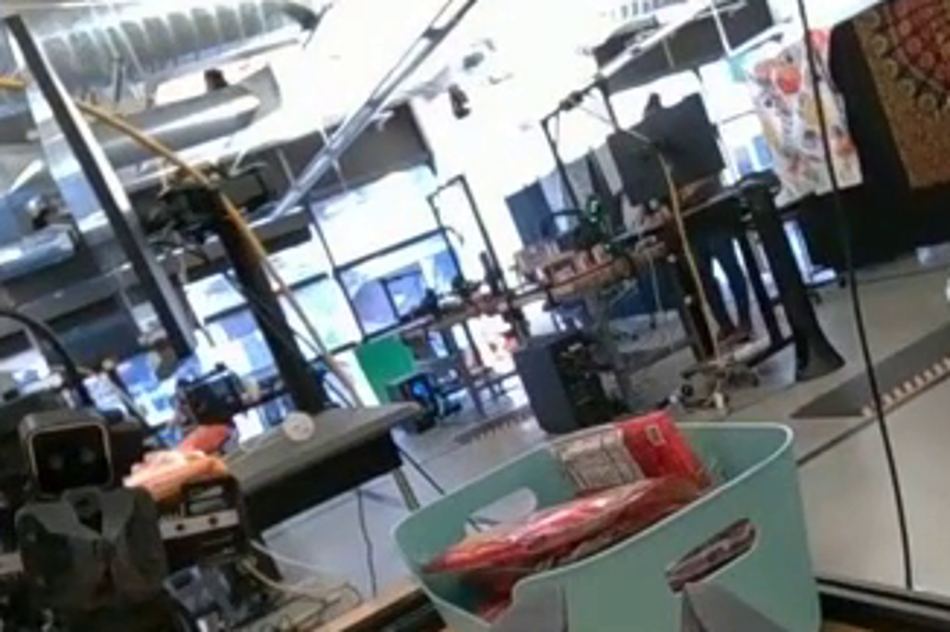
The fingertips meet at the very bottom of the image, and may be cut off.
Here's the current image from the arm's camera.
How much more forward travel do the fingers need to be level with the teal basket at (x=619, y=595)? Something like 31 cm.
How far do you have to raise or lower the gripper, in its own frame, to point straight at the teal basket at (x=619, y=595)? You'd move 17 cm down.
